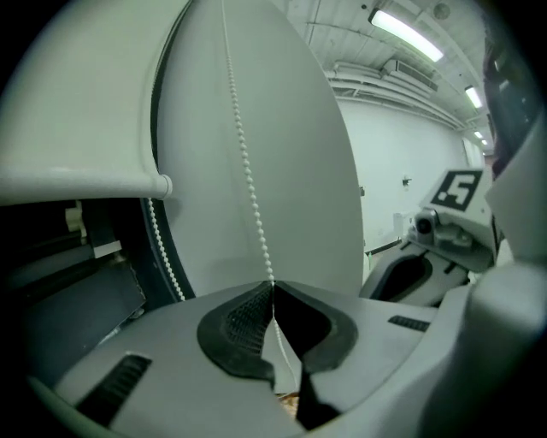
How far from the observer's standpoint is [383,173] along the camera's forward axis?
5.574 feet

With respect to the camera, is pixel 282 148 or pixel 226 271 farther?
pixel 226 271

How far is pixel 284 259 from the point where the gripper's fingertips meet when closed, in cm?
3.6

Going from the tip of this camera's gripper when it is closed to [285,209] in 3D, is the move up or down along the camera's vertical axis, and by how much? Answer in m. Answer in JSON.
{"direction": "up", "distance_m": 0.064}

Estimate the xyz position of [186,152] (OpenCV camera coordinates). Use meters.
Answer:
(-0.105, -0.081, 0.130)

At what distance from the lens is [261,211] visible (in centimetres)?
13.7

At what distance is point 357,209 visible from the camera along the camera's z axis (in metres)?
0.129

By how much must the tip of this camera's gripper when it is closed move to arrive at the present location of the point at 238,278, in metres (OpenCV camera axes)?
(-0.051, 0.022, 0.043)

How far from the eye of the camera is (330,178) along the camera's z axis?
0.126 meters

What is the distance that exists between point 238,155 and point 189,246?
0.128m

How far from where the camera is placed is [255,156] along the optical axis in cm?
12.7

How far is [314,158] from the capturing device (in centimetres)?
12.4

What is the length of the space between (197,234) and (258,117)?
6.09 inches

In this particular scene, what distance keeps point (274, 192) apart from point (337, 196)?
0.067m

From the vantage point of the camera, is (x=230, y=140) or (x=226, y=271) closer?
(x=230, y=140)

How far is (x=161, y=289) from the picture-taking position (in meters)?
0.115

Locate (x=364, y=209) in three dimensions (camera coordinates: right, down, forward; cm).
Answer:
(144.7, -15.7, 178.4)

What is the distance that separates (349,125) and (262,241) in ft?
8.183

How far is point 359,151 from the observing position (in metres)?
1.690

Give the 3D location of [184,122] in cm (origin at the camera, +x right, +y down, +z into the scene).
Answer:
(-11.5, -12.5, 12.4)

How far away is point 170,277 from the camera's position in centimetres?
12.1

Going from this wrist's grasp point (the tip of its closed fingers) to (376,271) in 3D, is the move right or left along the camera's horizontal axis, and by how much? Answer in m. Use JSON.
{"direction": "right", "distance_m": 0.107}

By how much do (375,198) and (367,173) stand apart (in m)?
0.425

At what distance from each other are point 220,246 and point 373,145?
2636mm
